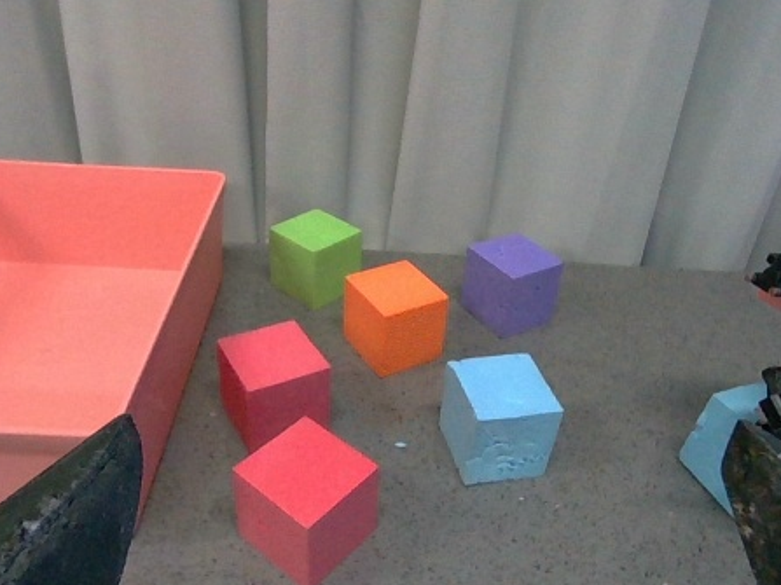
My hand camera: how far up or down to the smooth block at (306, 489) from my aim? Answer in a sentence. Offset is 20.3 cm down.
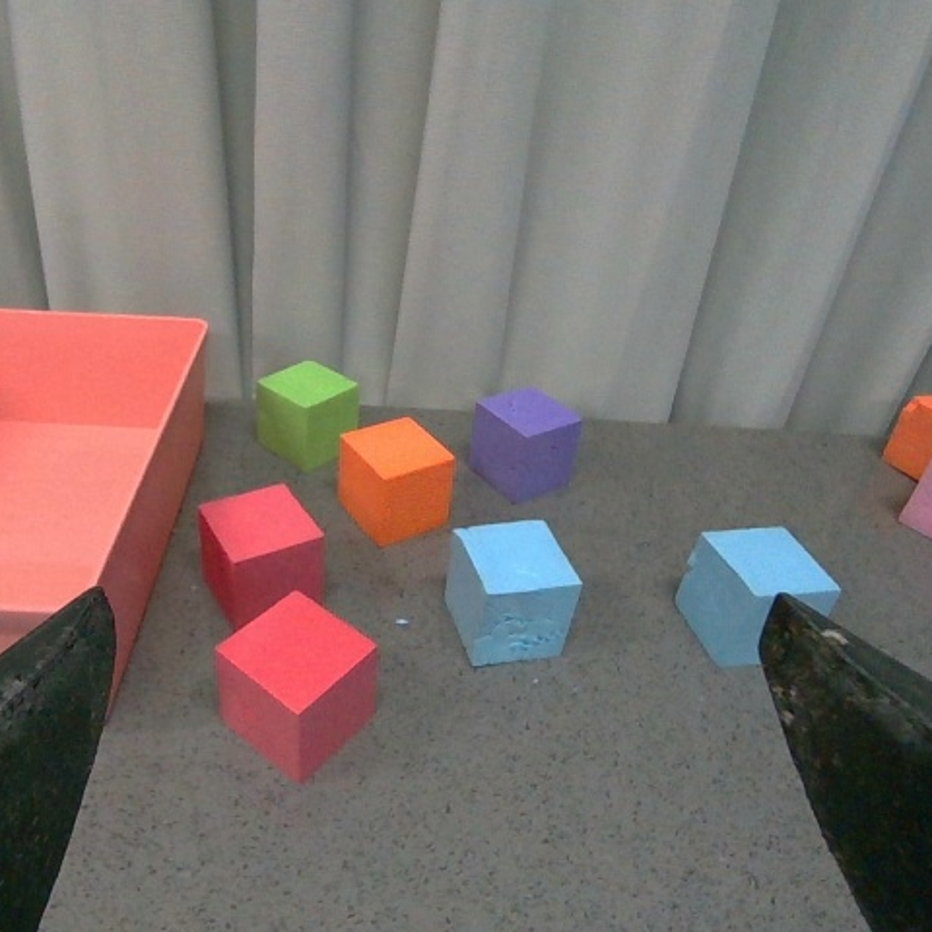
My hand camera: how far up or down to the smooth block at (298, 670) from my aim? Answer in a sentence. Offset is 20.4 cm down.
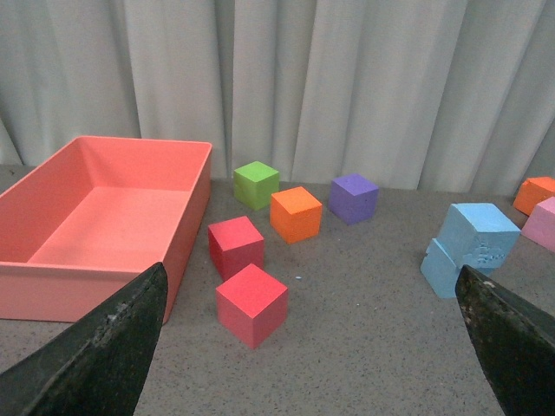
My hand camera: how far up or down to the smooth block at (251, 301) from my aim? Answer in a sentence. Offset is 20.4 cm down.
